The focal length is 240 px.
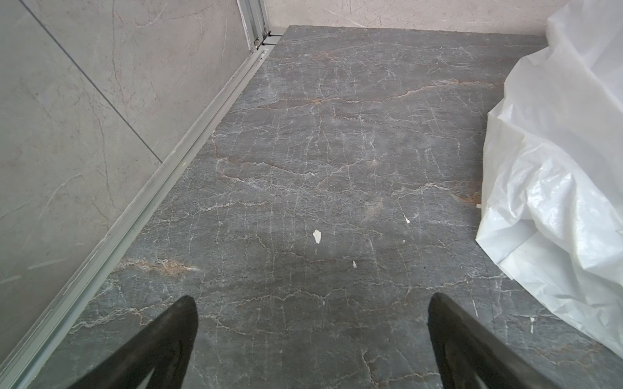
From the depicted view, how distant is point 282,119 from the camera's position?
261mm

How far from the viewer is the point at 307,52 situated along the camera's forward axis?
0.33 meters

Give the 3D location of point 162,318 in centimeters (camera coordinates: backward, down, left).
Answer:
(-7.9, 3.7, 4.8)

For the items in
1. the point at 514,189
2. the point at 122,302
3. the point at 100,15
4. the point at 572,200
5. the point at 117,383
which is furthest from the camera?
the point at 100,15

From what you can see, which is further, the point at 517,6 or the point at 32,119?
the point at 517,6

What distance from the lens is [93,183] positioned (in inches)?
9.47

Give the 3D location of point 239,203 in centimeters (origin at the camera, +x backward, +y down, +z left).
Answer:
(-20.9, 0.7, 6.4)

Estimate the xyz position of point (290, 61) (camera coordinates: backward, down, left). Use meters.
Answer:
(-0.323, -0.177, 0.030)

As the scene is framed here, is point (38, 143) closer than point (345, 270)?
No

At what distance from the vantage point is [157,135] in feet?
0.97

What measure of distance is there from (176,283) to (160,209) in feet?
0.23

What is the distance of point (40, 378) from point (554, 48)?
41.3 cm

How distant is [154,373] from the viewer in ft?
0.25

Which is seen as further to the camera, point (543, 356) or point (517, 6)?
point (517, 6)

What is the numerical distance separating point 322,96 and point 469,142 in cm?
16.0

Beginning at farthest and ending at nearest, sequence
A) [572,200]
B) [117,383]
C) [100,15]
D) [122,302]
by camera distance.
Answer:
[100,15]
[122,302]
[572,200]
[117,383]

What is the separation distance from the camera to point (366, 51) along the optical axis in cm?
31.6

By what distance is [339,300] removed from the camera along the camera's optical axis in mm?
162

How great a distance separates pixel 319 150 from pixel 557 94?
0.580 feet

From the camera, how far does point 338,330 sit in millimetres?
154

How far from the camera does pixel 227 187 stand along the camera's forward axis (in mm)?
220

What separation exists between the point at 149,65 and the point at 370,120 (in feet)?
0.85

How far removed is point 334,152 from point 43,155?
0.25 m
